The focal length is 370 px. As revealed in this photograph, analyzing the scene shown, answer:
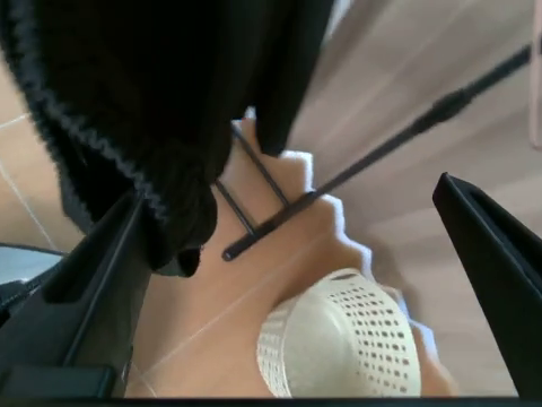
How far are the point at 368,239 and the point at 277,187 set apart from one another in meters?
0.37

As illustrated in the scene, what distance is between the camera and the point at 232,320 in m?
1.15

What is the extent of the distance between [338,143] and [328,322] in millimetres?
596

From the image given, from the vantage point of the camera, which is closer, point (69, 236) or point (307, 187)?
point (69, 236)

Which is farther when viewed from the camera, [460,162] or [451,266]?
[451,266]

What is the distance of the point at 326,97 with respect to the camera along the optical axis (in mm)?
1009

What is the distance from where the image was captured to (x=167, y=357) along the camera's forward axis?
1051mm

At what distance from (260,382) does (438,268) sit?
640 mm

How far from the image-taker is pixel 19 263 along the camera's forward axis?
75.4 centimetres

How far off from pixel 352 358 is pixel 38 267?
0.96 meters

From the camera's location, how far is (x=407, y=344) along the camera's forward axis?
1.00 meters

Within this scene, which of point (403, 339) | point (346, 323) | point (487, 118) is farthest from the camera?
point (346, 323)

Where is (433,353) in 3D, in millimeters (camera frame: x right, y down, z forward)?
(606, 560, 1361)

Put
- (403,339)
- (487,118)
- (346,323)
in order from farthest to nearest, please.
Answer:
(346,323) → (403,339) → (487,118)

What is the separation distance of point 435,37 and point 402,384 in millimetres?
861

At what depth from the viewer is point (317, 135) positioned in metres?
1.21

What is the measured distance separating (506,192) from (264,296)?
0.76 metres

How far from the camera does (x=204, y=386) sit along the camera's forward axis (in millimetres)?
1070

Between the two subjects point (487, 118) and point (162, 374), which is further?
point (162, 374)

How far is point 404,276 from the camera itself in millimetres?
1236

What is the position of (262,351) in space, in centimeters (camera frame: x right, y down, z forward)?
(-2.5, 42.5, 105.9)

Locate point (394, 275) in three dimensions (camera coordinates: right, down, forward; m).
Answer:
(0.431, 0.250, 1.277)

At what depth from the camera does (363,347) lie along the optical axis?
1.18 meters
